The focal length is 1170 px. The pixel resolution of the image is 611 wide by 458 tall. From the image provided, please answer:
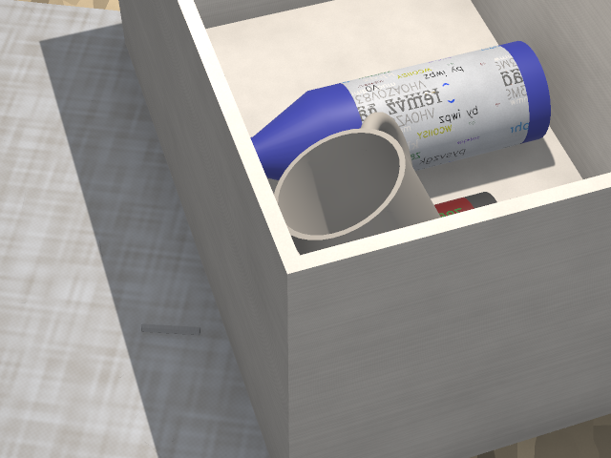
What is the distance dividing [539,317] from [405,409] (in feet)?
0.268

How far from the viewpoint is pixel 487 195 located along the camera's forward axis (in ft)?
2.309

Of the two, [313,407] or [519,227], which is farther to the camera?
[313,407]

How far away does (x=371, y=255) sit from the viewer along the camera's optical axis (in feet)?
1.509

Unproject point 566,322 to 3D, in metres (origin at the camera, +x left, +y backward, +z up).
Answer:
(-0.124, -0.559, -0.045)

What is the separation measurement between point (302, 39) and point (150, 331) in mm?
264

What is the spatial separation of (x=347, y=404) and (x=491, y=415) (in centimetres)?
10.1

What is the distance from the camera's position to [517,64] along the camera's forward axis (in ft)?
2.417

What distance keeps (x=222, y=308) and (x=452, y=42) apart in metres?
0.286

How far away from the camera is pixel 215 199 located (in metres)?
0.595

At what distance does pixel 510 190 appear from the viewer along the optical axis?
29.88 inches

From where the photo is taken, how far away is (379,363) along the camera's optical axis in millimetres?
529

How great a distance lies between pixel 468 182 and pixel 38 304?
282 millimetres

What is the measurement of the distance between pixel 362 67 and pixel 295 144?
0.452ft

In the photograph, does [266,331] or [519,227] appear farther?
[266,331]

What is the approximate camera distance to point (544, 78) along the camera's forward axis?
736mm

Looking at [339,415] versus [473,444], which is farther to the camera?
[473,444]

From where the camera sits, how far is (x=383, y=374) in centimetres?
53.9

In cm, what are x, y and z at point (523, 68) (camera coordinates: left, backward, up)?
(-13.7, -73.6, 10.1)

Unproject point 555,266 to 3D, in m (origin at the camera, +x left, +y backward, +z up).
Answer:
(-0.109, -0.514, -0.017)

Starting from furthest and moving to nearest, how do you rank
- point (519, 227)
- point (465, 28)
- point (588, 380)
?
1. point (465, 28)
2. point (588, 380)
3. point (519, 227)

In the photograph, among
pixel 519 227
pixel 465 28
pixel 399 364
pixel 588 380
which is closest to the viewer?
pixel 519 227

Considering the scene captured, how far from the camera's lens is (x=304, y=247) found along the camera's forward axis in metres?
0.585
